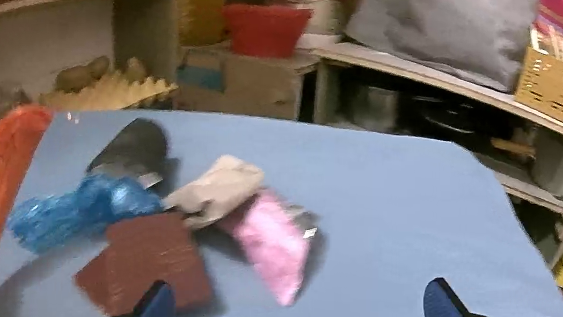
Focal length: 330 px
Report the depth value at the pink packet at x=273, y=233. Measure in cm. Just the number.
22.3
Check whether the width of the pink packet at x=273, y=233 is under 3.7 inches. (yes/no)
yes
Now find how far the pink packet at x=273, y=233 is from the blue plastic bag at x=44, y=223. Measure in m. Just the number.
0.197
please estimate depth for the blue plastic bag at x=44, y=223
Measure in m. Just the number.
0.217
